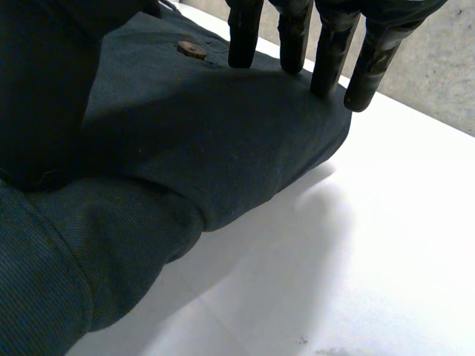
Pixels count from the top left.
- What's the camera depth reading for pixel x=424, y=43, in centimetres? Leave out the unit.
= 48.7
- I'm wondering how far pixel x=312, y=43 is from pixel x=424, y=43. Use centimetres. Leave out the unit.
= 20.9
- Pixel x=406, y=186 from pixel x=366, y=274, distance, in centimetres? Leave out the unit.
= 12.6
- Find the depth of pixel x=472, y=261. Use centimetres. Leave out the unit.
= 19.4
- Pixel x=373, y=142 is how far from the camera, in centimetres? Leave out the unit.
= 32.3
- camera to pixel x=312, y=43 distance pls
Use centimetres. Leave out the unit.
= 61.4
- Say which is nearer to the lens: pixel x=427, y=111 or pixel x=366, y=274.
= pixel x=366, y=274
